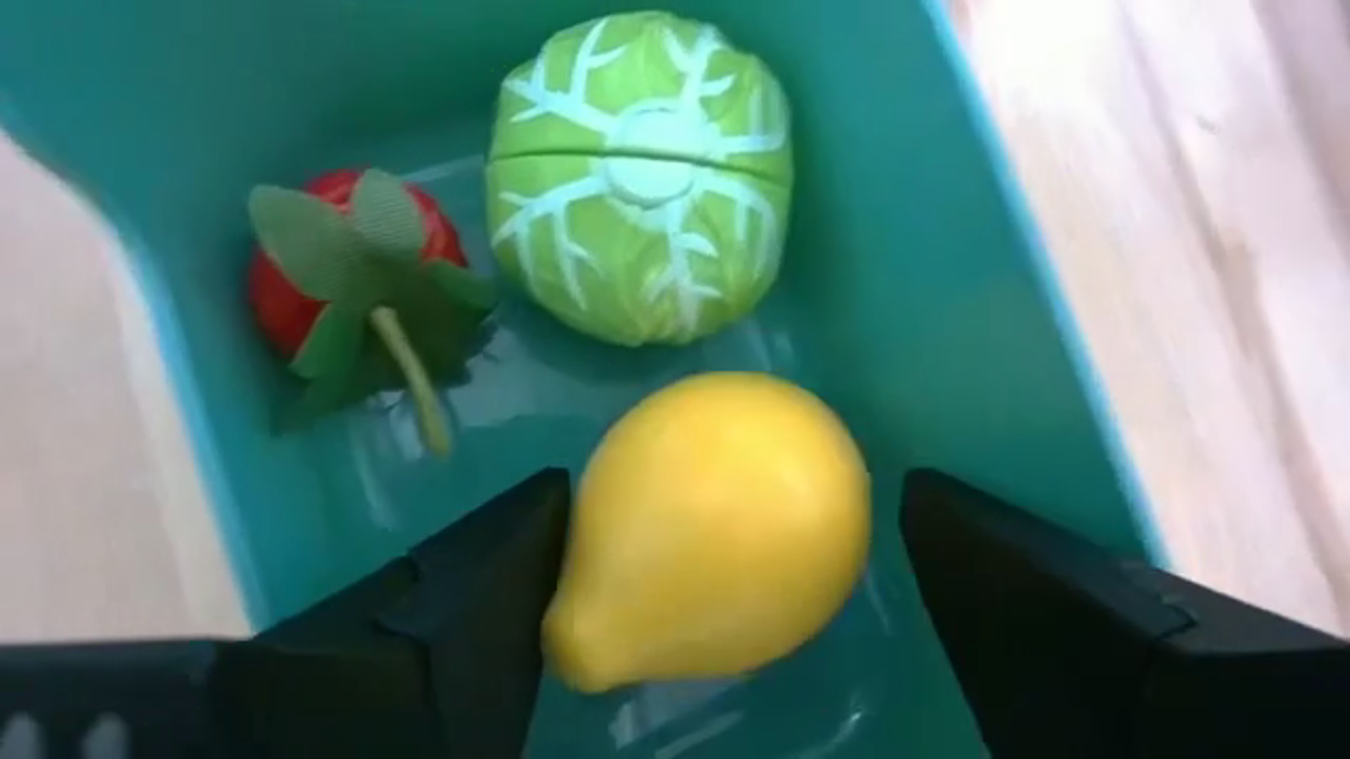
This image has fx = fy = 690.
The camera sees the yellow lemon at a depth of 8.7 cm.
In reality, the yellow lemon is 4.2 cm wide.
The estimated distance from the round green toy vegetable seen at <640, 161> to the yellow lemon seen at <720, 517> is 4.9 cm.
